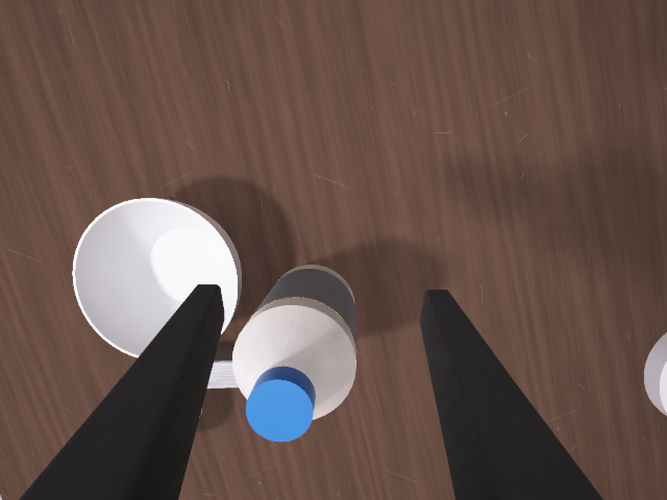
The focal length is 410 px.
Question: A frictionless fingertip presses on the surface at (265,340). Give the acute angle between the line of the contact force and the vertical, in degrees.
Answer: 55

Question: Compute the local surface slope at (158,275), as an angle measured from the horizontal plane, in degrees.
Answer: 1

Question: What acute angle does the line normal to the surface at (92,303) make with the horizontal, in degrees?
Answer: 6

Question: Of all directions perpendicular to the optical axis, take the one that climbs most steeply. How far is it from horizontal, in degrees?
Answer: 10

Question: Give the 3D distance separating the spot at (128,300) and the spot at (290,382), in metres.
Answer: 0.19

